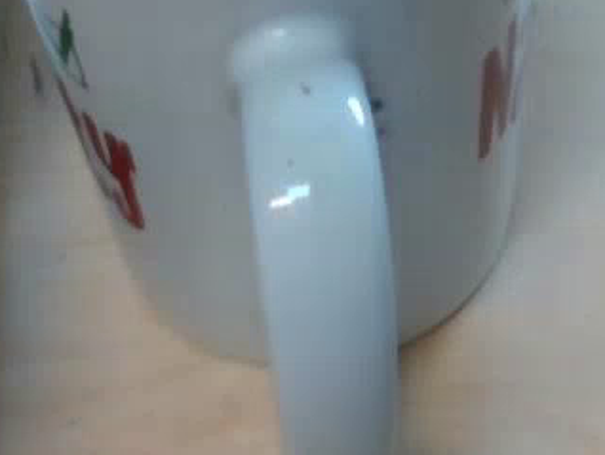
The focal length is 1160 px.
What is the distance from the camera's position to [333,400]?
148 mm

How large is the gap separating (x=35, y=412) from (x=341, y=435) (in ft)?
0.28

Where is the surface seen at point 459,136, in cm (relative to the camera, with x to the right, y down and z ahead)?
(2.4, -1.4, 18.5)

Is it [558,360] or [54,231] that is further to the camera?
[54,231]

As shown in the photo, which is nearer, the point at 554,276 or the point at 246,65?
the point at 246,65

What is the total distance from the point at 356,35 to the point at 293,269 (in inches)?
1.43

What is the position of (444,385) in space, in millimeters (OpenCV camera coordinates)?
(26, 29, 213)

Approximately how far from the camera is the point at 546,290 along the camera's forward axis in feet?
0.74

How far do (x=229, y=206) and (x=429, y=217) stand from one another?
3.5cm

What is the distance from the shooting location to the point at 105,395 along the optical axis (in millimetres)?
218

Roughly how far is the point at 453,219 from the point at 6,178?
108mm

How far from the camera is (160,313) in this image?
0.22 metres

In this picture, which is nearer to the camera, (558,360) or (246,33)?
(246,33)

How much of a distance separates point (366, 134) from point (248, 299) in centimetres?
6.5

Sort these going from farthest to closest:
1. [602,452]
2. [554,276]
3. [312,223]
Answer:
[554,276] → [602,452] → [312,223]

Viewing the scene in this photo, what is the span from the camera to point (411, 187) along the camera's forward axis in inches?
7.29

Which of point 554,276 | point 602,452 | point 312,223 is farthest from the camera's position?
point 554,276

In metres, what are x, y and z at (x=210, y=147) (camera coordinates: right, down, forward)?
(-0.014, -0.012, 0.171)

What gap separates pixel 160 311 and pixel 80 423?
2.6cm

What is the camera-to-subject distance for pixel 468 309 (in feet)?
0.73

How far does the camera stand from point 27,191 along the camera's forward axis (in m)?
0.25

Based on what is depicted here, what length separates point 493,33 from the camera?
0.576ft

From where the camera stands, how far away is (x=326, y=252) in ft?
0.46
